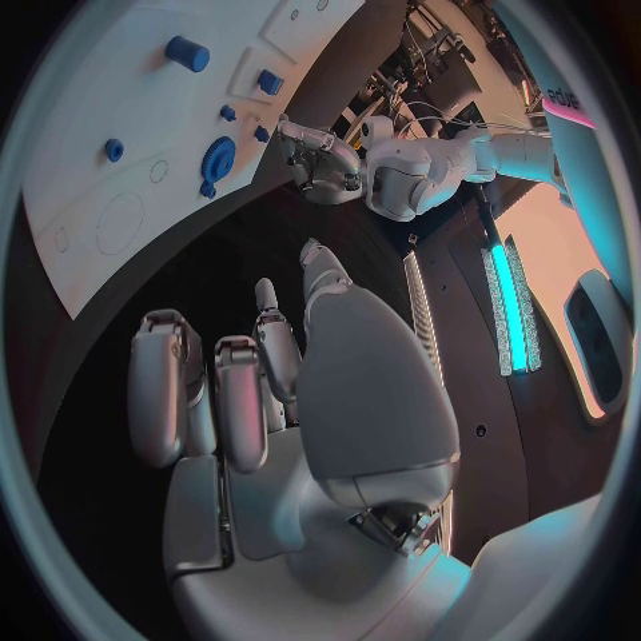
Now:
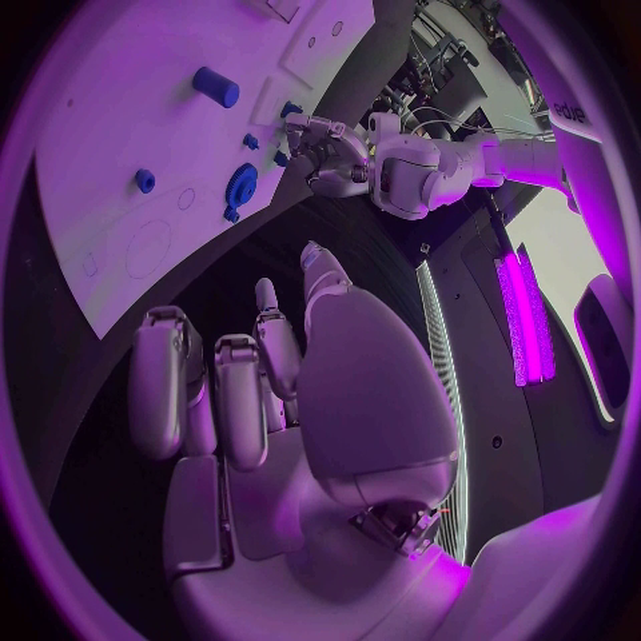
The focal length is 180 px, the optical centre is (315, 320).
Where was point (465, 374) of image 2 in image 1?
[450, 364]
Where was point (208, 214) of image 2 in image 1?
[183, 188]
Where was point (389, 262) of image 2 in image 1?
[376, 250]
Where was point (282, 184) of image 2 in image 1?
[263, 163]
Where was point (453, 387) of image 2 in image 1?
[438, 377]
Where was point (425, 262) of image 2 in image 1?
[412, 252]
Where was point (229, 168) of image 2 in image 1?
[204, 141]
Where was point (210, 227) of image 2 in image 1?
[185, 203]
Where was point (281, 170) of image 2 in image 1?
[261, 146]
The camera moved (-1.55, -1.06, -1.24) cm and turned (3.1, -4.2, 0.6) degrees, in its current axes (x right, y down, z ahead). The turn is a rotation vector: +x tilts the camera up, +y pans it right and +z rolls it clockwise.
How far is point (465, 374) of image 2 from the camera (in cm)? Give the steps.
In image 1: (450, 364)
Lens distortion: too large to triangulate
Depth by eye ≈ 120.0 cm
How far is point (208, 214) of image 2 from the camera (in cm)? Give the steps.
In image 1: (183, 188)
Lens distortion: too large to triangulate
Depth by eye ≈ 21.5 cm
